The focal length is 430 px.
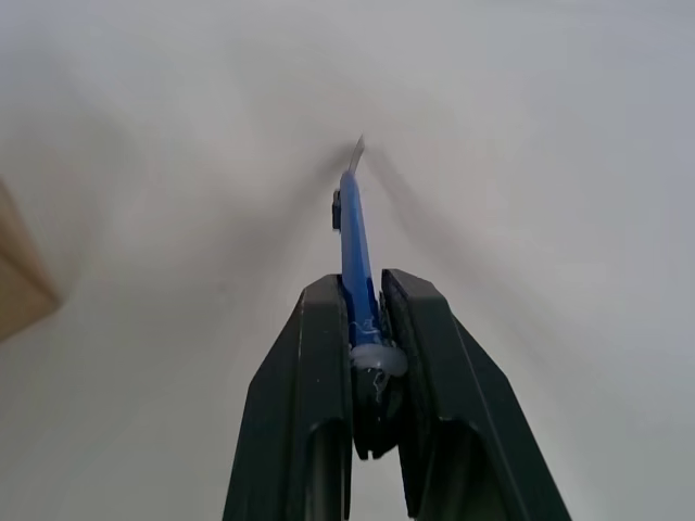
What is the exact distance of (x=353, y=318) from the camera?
0.079 meters

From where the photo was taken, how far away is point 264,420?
59mm

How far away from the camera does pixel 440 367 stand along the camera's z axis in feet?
0.204

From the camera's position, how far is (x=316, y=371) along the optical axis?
0.062 metres

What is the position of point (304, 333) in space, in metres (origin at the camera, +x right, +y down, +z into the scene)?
(-0.006, 0.012, 0.069)

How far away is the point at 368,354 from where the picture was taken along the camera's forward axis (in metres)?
0.069

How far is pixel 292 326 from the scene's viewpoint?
0.072 meters

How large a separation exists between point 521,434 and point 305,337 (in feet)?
0.111

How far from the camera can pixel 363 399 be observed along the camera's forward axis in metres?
0.065

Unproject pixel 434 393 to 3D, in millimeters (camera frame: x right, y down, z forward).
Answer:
(13, 18, 59)

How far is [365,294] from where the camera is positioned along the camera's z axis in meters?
0.085

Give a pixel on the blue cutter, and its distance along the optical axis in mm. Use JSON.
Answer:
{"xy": [356, 246], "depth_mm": 99}
